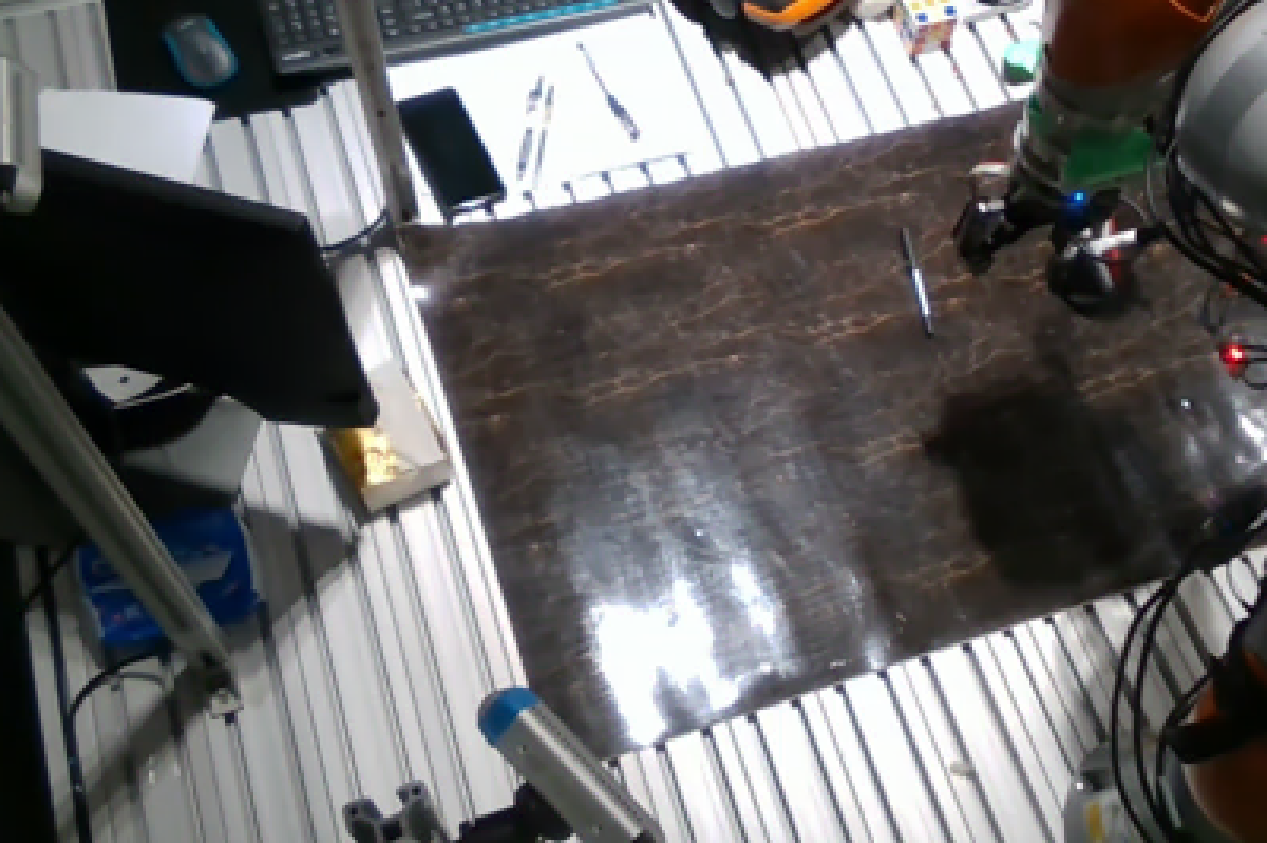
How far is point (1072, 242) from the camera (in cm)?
132.6
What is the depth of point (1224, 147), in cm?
86.3
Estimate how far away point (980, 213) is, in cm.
123.3
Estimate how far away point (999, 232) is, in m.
1.270
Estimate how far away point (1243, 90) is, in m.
0.853
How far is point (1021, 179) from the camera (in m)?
1.209
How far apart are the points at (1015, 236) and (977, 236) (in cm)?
3.8
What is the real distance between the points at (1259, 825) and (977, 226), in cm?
54.4
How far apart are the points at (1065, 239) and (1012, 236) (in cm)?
9.6
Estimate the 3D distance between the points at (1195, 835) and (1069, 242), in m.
0.564
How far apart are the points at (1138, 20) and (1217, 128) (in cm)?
14.2
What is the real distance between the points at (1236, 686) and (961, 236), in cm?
49.3
